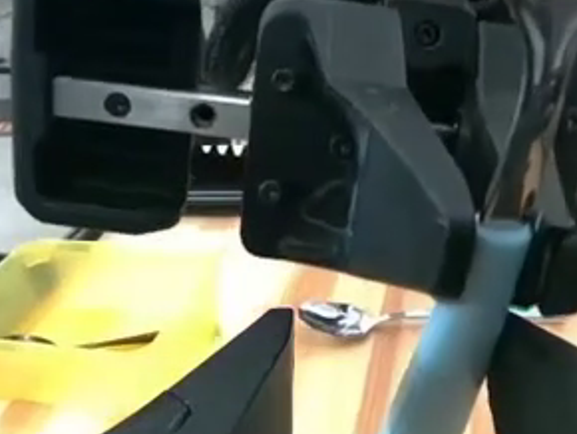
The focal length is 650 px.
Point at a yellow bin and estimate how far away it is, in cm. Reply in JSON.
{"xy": [72, 295], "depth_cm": 56.9}
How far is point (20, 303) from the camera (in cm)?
54.0
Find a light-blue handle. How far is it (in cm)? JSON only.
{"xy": [442, 377], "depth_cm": 9.8}
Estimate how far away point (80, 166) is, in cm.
15.6
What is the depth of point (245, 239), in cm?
14.8
